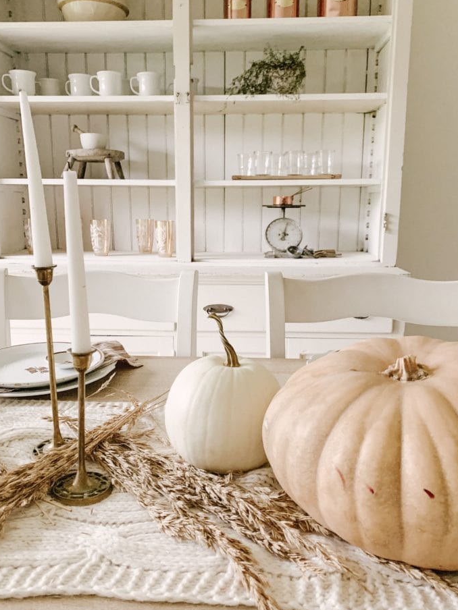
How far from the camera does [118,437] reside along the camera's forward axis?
61cm

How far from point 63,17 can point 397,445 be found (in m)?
2.38

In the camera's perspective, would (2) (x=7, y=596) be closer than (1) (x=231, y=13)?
Yes

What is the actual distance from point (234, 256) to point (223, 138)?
0.54 metres

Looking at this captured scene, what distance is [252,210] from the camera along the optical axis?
7.64 ft

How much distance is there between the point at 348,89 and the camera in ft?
7.24

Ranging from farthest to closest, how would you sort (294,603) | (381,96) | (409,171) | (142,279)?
(409,171) → (381,96) → (142,279) → (294,603)

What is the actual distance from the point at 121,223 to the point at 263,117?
81 cm

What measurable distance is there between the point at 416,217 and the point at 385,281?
1.32m

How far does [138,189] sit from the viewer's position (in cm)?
233

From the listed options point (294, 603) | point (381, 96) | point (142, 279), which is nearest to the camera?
point (294, 603)

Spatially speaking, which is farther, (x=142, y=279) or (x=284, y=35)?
(x=284, y=35)

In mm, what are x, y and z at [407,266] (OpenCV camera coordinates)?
(833, -178, 2374)

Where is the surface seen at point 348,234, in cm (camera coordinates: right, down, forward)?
(55, -32, 233)

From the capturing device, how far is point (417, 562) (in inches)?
16.3

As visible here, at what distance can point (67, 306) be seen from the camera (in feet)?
3.79

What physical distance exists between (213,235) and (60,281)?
1280 mm

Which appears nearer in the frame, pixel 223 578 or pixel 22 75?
pixel 223 578

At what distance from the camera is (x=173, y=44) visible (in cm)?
194

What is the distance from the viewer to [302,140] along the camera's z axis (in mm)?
2270

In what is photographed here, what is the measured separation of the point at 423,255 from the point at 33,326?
1.74 m

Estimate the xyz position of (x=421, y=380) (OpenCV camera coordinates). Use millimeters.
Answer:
(181, 71, 479)

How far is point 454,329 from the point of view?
2.41m
